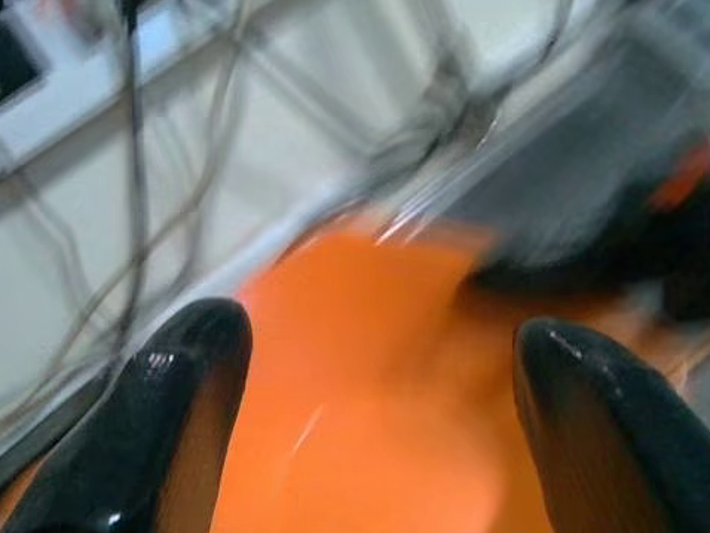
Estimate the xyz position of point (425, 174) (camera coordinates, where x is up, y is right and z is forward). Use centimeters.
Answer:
(7.7, 5.9, 52.2)

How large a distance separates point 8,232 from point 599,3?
0.577 meters

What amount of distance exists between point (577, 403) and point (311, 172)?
51.0cm

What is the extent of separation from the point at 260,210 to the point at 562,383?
49.1 centimetres

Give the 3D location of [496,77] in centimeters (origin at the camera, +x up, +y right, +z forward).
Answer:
(17.8, 13.4, 58.8)

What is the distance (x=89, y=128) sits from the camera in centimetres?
47.1

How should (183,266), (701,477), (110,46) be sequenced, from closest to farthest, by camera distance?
1. (701,477)
2. (110,46)
3. (183,266)

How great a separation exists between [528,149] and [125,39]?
0.344 metres

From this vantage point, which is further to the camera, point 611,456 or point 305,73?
point 305,73

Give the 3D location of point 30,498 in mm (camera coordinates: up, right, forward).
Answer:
(-23, -32, 58)

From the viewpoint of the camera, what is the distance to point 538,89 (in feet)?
1.802

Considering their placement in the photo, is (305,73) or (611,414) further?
(305,73)

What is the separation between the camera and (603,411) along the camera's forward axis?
0.238 feet

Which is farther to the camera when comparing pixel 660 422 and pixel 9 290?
pixel 9 290

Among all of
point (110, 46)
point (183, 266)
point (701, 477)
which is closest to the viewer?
point (701, 477)

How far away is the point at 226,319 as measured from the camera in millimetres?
92

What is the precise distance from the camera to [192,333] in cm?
8.2

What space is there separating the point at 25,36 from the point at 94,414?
468mm

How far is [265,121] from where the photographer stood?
54.2 cm

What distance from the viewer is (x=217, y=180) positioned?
533mm

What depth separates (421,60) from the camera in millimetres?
598

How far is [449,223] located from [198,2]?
26.7 cm

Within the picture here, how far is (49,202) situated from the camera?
0.467 meters
